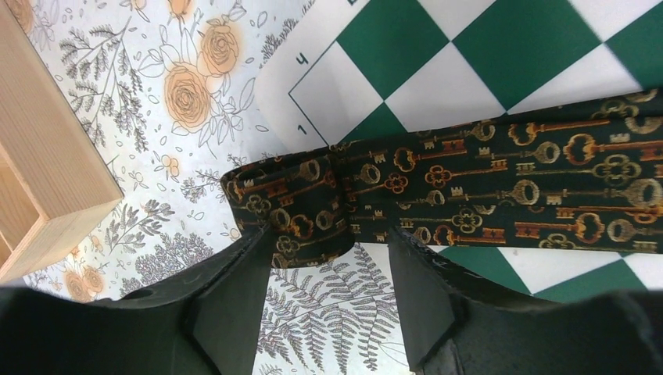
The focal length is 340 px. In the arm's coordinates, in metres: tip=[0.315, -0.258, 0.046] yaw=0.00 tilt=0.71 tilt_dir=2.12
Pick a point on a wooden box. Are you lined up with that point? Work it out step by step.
Wooden box: at (61, 194)
Where the gripper would land if lowered straight down: (345, 218)
Error right in the picture ≈ -0.207 m
Error up in the picture ≈ -0.008 m (as if seen from straight overhead; perspective puts the point's pixel above the landing spot)
Picture right, in the arm's axes = (cos(yaw), sin(yaw)) = (cos(0.00), sin(0.00)) = (1.000, 0.000)
Picture up, in the arm's axes = (-sin(yaw), cos(yaw)) = (0.000, 1.000)
Move = error right × picture right + error up × picture up = -0.207 × (1.000, 0.000) + (-0.008) × (0.000, 1.000) = (-0.207, -0.008) m
Goal = tip + move = (0.315, -0.258) + (-0.207, -0.008) = (0.108, -0.266) m
Length of the move = √((-0.207)² + (-0.008)²) = 0.207 m
Lined up (within 0.02 m)? 0.207 ≥ 0.02, so no
